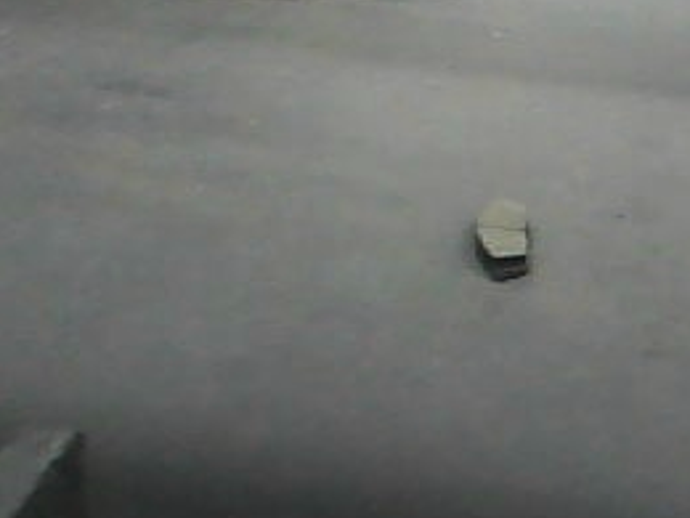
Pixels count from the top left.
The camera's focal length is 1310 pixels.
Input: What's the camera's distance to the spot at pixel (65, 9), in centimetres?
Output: 134.4
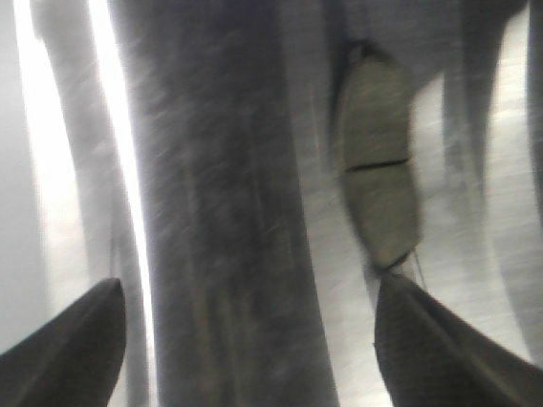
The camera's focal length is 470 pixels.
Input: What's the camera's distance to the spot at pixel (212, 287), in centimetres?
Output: 23.9
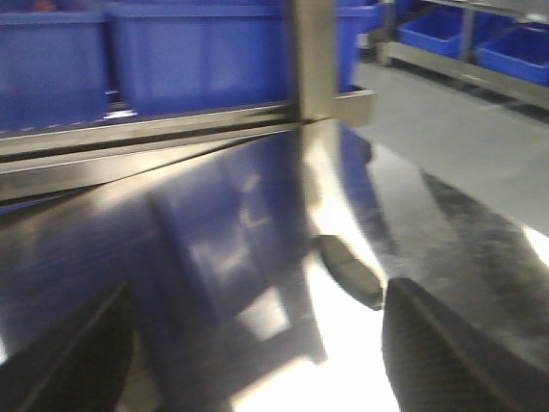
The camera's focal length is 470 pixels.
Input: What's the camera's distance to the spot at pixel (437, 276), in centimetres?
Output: 47.6
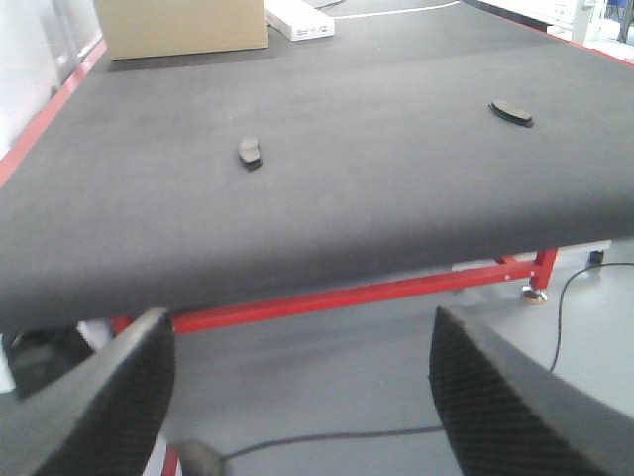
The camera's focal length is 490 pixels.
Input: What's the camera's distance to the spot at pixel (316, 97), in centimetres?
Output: 102.5
